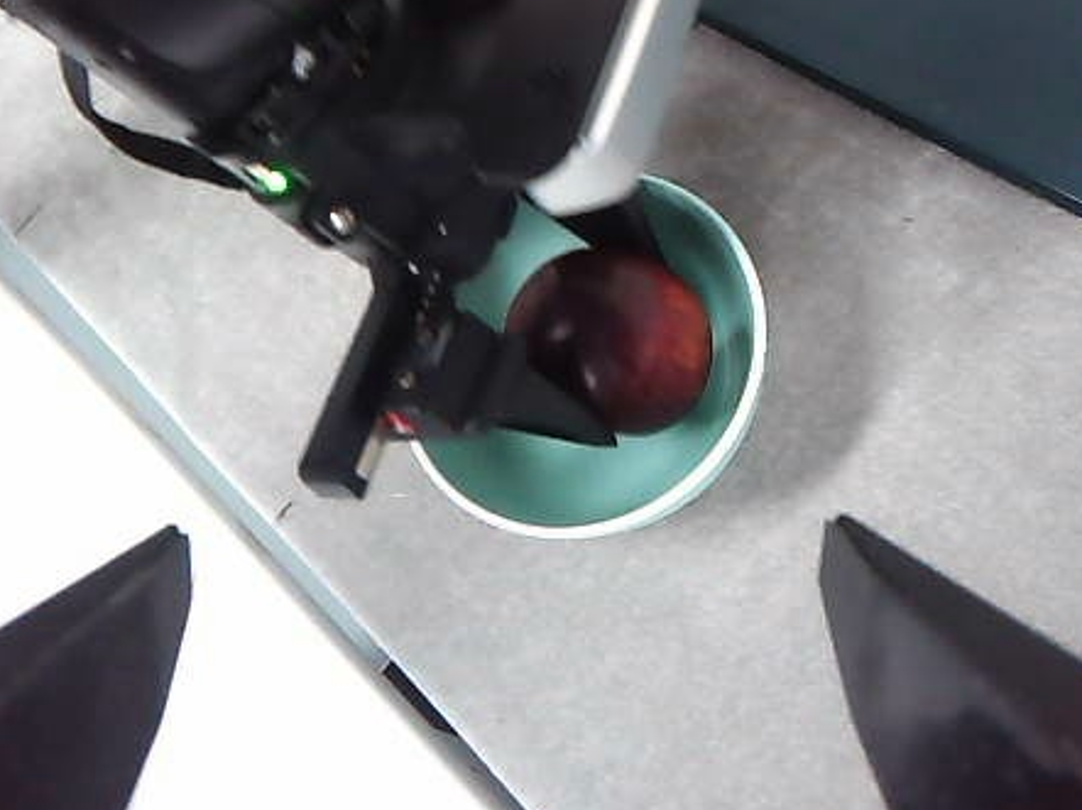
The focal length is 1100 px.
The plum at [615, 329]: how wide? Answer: 6.1 centimeters
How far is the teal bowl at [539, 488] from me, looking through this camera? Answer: 35.7 centimeters
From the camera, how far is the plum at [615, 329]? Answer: 31.8 centimeters
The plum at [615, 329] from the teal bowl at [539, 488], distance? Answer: 6.9 centimeters
